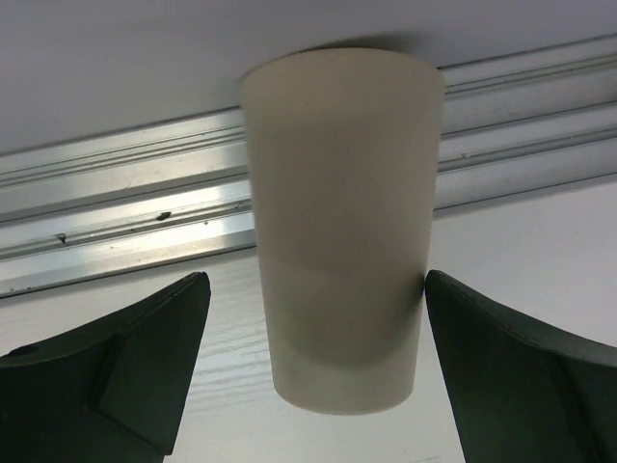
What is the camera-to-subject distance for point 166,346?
109 mm

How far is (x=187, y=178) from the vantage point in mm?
205

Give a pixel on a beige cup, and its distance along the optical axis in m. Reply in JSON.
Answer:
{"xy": [337, 222], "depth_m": 0.124}

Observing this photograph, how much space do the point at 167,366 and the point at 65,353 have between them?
41 millimetres

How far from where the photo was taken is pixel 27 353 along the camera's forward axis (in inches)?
2.82

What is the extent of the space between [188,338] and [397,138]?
9.6cm

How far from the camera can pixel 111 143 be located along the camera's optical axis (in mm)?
195

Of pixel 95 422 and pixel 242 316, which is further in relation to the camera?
pixel 242 316

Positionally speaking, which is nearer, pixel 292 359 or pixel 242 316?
pixel 292 359

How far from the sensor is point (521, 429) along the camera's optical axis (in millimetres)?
79

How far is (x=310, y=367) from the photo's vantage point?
13.8cm

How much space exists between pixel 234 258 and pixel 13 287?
0.409 ft

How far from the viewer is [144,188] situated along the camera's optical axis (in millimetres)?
207

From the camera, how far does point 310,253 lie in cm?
12.9

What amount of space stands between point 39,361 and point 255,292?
0.480 ft

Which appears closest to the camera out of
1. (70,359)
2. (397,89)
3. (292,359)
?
(70,359)

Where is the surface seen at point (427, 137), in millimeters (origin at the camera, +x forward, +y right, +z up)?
(133, 40, 33)

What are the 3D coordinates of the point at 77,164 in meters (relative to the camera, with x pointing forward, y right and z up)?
(0.200, -0.127, 0.036)
